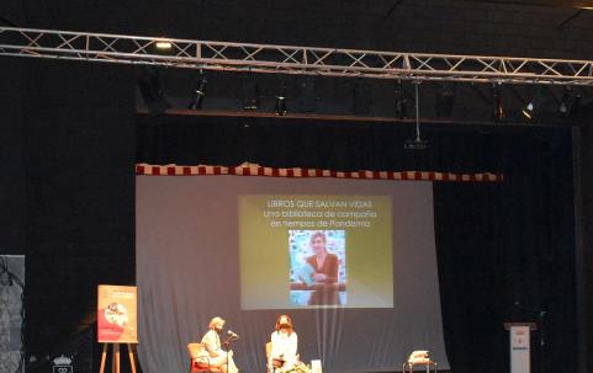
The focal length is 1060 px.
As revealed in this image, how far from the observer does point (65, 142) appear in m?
12.8

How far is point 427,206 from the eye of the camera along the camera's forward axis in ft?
53.1

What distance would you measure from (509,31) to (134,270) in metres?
5.67

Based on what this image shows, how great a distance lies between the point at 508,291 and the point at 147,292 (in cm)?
540

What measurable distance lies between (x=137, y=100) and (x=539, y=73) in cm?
528

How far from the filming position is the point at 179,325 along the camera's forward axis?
15.3 meters

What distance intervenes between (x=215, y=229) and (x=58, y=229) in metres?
3.23

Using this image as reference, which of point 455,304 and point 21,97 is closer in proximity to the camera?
point 21,97

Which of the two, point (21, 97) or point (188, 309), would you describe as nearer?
point (21, 97)

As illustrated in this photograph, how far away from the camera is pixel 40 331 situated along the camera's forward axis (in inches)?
487

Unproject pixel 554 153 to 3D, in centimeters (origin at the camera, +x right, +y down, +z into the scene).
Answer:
(366, -48, 1492)

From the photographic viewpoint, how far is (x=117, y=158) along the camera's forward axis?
508 inches

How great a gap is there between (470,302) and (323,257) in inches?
100.0

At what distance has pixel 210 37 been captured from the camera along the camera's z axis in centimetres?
1297

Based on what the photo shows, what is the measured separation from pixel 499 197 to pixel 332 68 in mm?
5391

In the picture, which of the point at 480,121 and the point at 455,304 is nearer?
the point at 480,121

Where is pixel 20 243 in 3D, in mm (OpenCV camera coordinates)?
(-3186, 659, 12428)

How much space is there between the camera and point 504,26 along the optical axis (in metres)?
13.8

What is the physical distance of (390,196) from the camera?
15985 millimetres

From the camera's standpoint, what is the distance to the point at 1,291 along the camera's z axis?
12306 mm

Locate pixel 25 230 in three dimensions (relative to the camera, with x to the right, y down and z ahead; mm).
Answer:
(-3137, 518, 12463)
